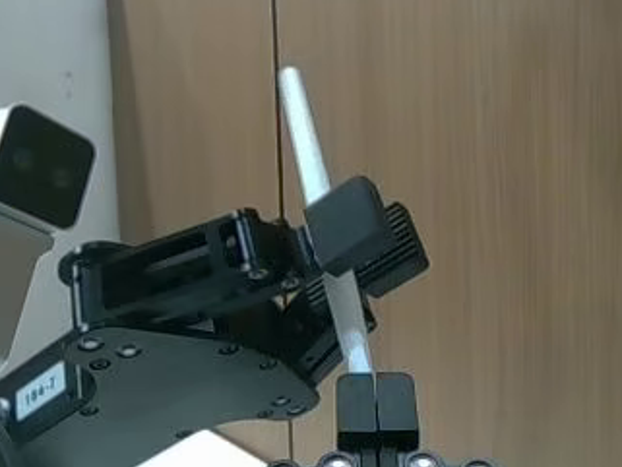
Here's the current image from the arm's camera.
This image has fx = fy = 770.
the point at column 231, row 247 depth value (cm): 19.4
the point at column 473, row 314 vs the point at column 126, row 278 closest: point at column 126, row 278
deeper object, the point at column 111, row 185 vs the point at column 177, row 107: point at column 111, row 185
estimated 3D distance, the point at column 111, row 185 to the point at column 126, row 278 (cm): 75.7
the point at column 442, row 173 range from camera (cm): 47.9
